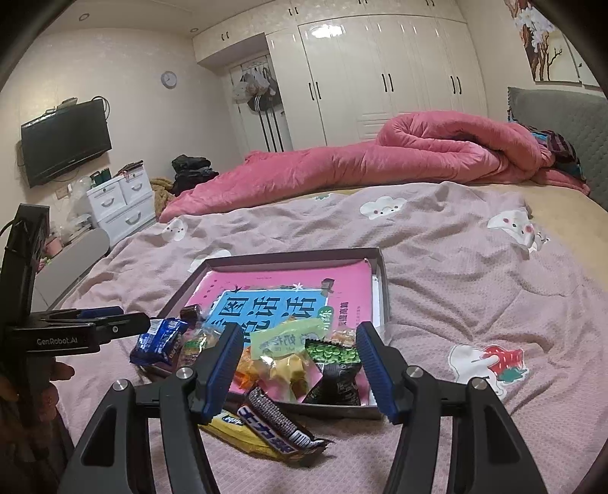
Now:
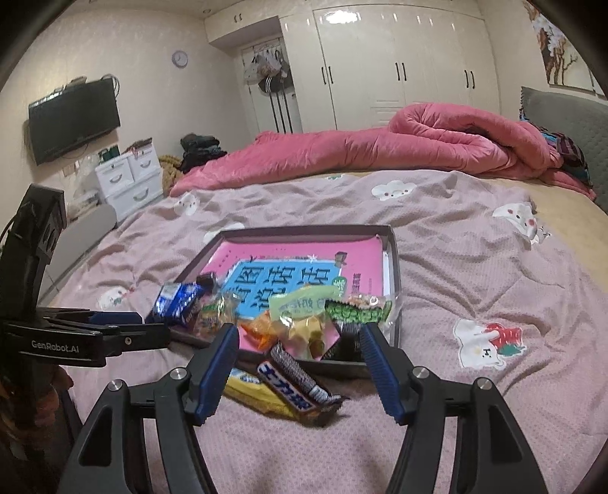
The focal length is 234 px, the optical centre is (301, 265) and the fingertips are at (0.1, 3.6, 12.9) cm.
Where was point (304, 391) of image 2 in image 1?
[284, 436]
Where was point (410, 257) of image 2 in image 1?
[400, 281]
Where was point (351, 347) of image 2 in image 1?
[334, 388]
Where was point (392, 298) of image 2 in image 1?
[382, 327]
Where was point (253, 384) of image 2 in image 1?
[235, 425]
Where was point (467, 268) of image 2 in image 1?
[462, 287]
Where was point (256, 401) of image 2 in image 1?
[239, 441]
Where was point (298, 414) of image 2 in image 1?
[282, 456]
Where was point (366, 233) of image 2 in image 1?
[353, 257]
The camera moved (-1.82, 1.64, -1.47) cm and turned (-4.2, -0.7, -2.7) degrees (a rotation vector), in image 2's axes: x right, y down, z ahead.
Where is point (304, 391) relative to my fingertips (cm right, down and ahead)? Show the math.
Match in image 1: (284, 436)
Lens distortion: too large to triangulate
Depth ~ 15.9 cm
Right of the camera ~ 0.2 cm
Down from the camera ~ 9.5 cm
From the fingertips = (right, down, depth) - fingertips = (0.2, 9.5, 15.9) - (0.1, 3.6, 12.9) = (0.1, 5.9, 3.0) cm
Is that point where the fingertips would close? no
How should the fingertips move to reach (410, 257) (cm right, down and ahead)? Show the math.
Match in image 1: (400, 281)
Lens distortion: too large to triangulate
Depth ~ 29.4 cm
Right of the camera ~ 14.8 cm
Down from the camera ~ -1.1 cm
From the fingertips = (right, down, depth) - fingertips = (14.8, -1.1, 29.4) - (0.1, 3.6, 12.9) = (14.7, -4.7, 16.5) cm
Is that point where the fingertips would close? no
